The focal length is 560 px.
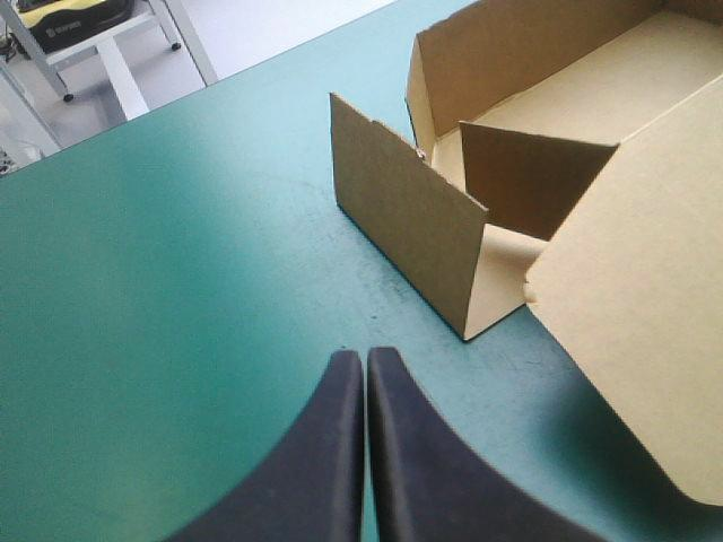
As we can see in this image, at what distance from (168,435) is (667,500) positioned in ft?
0.937

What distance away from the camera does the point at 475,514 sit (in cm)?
6.2

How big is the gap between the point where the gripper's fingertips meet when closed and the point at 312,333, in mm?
275

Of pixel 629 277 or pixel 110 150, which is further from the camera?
pixel 110 150

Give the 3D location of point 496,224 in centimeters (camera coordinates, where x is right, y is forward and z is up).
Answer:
(10.2, 41.2, 1.4)

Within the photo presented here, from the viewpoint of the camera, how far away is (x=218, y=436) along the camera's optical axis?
353 mm

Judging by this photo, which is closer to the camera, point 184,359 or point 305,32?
point 184,359

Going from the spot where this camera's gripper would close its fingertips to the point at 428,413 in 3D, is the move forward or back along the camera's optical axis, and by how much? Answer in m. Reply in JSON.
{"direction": "back", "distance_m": 0.032}

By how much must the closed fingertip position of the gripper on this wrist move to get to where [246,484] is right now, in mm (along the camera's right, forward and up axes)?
(-16, -49, 1)

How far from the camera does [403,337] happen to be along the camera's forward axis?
37.3cm

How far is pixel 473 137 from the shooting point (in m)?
0.362

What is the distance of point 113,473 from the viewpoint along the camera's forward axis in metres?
0.351

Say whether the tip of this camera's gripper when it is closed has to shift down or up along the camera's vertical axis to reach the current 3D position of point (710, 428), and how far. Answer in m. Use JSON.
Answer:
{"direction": "down", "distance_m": 0.040}

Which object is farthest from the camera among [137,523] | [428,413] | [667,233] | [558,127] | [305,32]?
[305,32]

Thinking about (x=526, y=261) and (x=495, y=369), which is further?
(x=526, y=261)

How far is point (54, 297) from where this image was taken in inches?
18.80

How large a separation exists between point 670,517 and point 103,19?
3364 millimetres

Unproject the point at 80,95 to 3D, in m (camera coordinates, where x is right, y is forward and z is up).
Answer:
(-1.338, 2.730, 0.717)

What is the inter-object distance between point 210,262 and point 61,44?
2997 mm

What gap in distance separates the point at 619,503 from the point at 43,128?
6.562 feet

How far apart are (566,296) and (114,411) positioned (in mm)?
305

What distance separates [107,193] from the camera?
0.568 metres

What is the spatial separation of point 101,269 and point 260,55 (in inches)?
83.73

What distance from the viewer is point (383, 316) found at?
388mm

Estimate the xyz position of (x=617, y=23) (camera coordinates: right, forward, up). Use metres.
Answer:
(0.246, 0.535, 0.209)

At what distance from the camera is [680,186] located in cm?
23.3

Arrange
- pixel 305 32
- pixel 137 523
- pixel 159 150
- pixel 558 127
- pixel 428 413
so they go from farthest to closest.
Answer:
pixel 305 32, pixel 159 150, pixel 558 127, pixel 137 523, pixel 428 413
